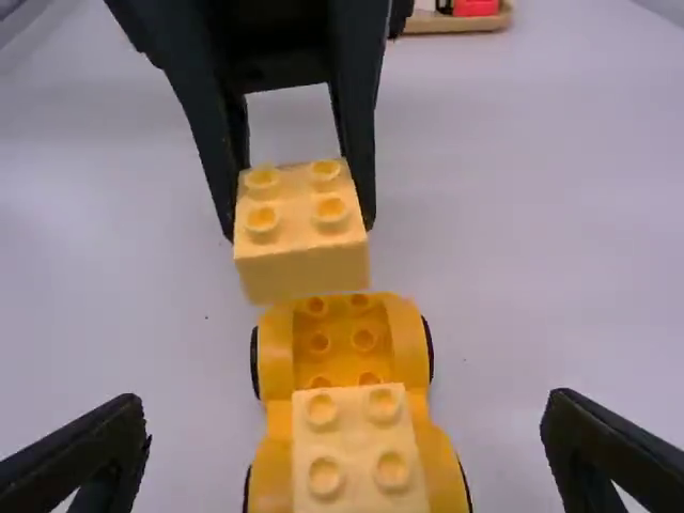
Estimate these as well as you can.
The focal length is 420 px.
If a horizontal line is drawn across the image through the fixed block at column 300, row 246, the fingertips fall below it.
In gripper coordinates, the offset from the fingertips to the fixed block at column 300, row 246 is 0.011 meters left, 0.033 meters up and 0.020 meters forward.
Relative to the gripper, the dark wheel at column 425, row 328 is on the right.
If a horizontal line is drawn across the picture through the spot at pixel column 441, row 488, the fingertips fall above it.
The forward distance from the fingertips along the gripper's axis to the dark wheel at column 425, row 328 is 0.054 meters.
